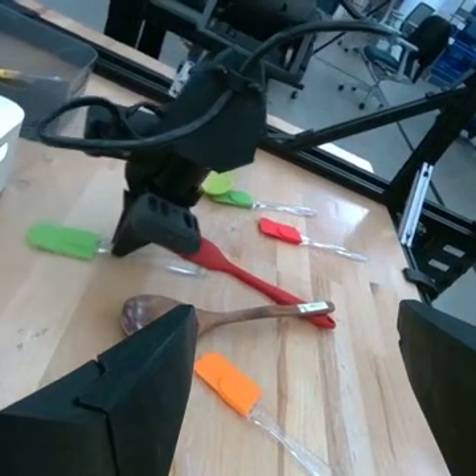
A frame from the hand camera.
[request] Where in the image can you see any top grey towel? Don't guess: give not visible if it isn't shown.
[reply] not visible
